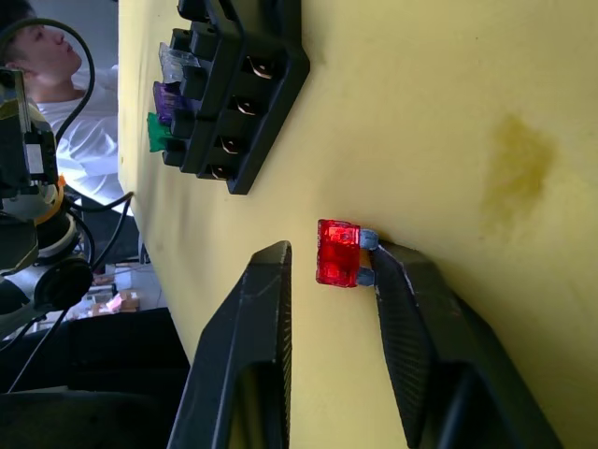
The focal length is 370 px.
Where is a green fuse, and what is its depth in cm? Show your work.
Pixel: (159, 133)
Edge pixels: (157, 116), (162, 149)
Size in the image = √((162 − 157)² + (149 − 116)²) = 33 px
Actual size ≈ 1.4 cm
Distance = focal length × actual size ÷ size in the image = 370 × 1.4 ÷ 33 = 15.7 cm
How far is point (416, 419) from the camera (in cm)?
6.5
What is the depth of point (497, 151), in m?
0.069
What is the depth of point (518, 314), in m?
0.068
